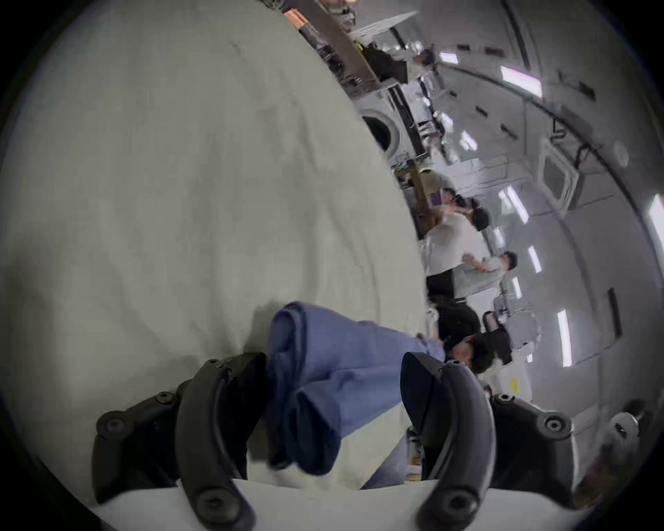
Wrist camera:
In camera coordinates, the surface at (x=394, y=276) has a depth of 409 mm.
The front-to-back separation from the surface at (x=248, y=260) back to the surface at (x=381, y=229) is 293 mm.
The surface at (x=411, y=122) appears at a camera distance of 1021 mm.
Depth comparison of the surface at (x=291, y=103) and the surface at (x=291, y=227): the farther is the surface at (x=291, y=103).
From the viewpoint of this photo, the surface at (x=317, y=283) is 164 mm away.
